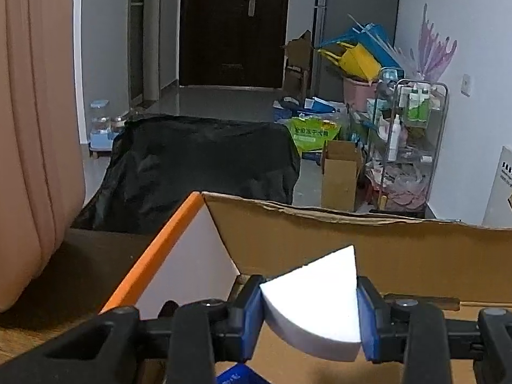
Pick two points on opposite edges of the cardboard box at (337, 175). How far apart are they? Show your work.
True size ≈ 16.3 cm
Edges: (323, 173), (357, 178)
Apparent size = √((357 - 323)² + (178 - 173)²) = 34 px
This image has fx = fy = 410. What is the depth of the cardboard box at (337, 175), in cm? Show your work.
Depth = focal length · true size / apparent size = 410 · 16.3 / 34 = 196.6 cm
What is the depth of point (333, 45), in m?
2.432
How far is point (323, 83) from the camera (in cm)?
267.1
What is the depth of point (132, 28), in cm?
302.7
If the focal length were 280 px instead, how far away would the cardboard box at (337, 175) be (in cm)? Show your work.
Depth = focal length · true size / apparent size = 280 · 16.3 / 34 = 134.2 cm
